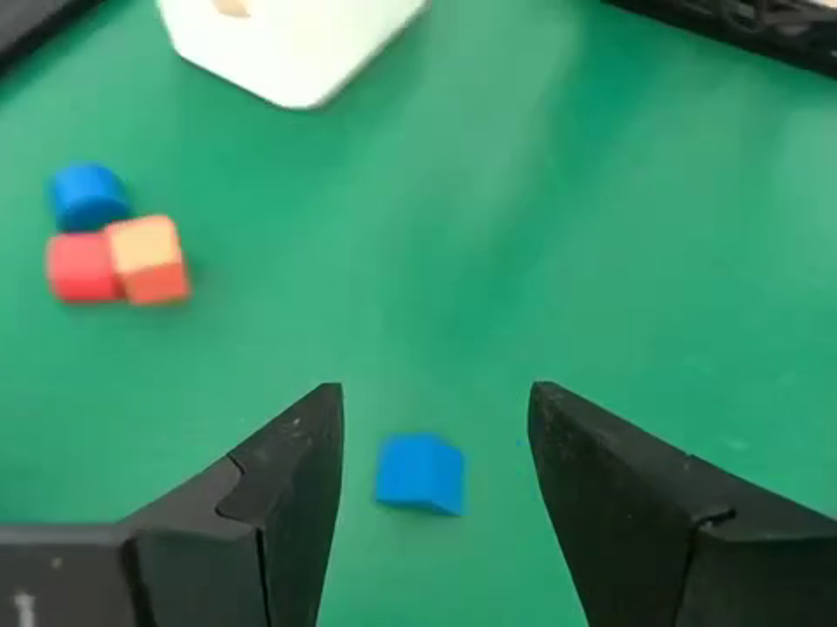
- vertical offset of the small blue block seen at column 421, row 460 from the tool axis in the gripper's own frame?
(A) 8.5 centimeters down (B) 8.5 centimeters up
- A
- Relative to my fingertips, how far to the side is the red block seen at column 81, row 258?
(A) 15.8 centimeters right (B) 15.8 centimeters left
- B
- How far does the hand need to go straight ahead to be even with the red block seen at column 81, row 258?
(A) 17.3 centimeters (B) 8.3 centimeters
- A
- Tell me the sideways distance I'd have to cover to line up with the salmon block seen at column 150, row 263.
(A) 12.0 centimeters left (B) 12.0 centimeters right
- A
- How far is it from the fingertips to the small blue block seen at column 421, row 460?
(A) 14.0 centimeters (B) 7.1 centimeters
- A
